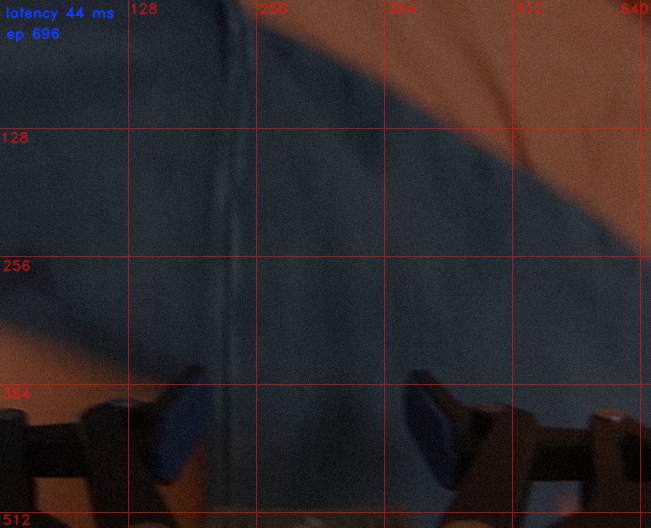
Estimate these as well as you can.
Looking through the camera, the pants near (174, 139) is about 27.8 cm away.
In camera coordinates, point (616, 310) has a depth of 32.2 cm.
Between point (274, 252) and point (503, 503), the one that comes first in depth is point (503, 503).
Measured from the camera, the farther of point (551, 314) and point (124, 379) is point (551, 314).
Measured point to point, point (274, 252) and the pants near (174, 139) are 8.3 cm apart.
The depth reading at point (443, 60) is 37.4 cm.
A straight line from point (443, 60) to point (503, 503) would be 36.4 cm long.
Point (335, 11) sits 36.2 cm from the camera.
